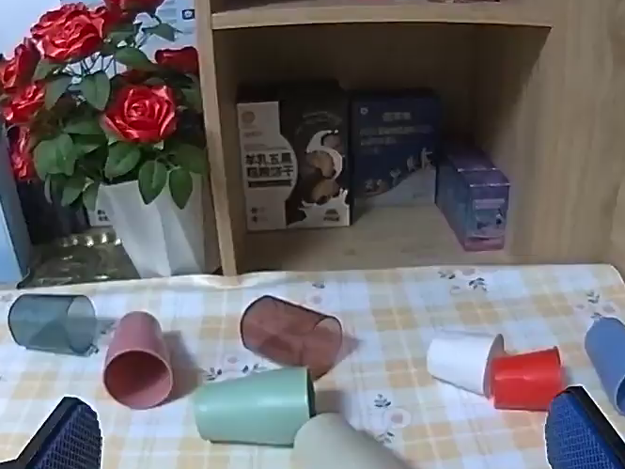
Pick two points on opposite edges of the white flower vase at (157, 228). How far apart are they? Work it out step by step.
Real size ≈ 11.8 cm
Edge pixels: (116, 230), (206, 227)
Apparent size = √((206 - 116)² + (230 - 227)²) = 90 px
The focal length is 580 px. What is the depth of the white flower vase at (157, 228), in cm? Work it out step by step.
Depth = focal length × real size / apparent size = 580 × 11.8 / 90 = 76.0 cm
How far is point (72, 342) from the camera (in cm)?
60.4
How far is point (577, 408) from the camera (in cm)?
9.8
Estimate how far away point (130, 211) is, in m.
0.694
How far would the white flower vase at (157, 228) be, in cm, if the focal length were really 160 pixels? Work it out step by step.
Depth = focal length × real size / apparent size = 160 × 11.8 / 90 = 21.0 cm
